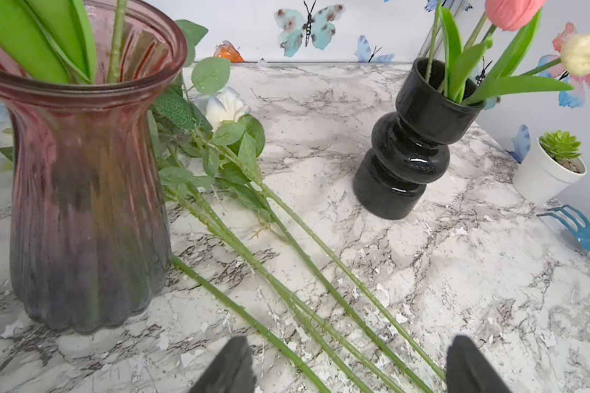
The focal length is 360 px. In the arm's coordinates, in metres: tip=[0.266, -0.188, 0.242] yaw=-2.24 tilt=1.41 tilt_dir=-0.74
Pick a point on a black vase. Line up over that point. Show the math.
Black vase: pixel (414, 142)
Spot straight below the gripper: below the picture
Gap right in the picture: about 0.131 m
Gap up in the picture: about 0.290 m
Picture right, in the arm's axes = (cos(yaw), sin(yaw)) = (cos(-2.24), sin(-2.24)) = (-0.620, -0.784)
Picture up, in the arm's axes = (-sin(yaw), cos(yaw)) = (0.784, -0.620)
Move = gap right * picture right + gap up * picture up = 0.131 * (-0.620, -0.784) + 0.290 * (0.784, -0.620) = (0.146, -0.283) m
Target = tip + move = (0.266, -0.188) + (0.146, -0.283) = (0.412, -0.471) m
Length of the move = sqrt(0.146^2 + (-0.283)^2) = 0.318 m
Lined up before the move (within 0.02 m)? 0.318 >= 0.02, so no
